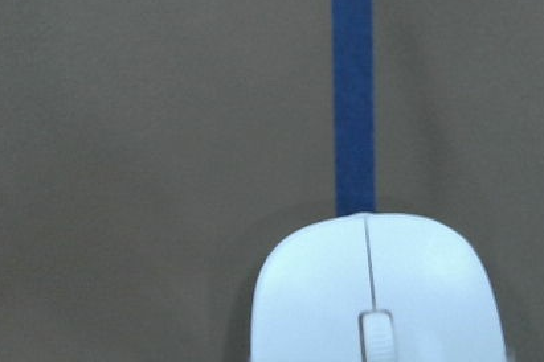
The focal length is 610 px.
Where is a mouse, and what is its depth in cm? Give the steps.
Position in the image: (376, 340)
Endpoints: (252, 324), (500, 324)
Size in pixels = 500 - 252 = 248 px
Physical size ~ 5.8 cm
Distance = focal length * physical size / size in pixels = 610 * 5.8 / 248 = 14.3 cm
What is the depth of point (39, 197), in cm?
15.7
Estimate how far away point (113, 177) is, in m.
0.16
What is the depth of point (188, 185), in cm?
15.7
